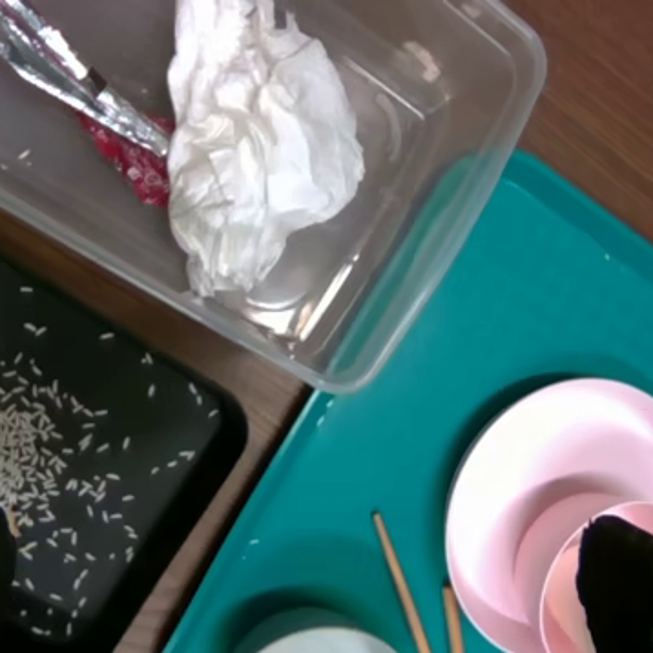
forward gap from fingertips along the gripper's axis to the teal tray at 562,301:
287 mm
required lateral move for the teal tray:
Right
the pink plate at 586,438 sideways distance from gripper:
189 mm to the right
gripper advance to level with the pink plate at 586,438:
248 mm
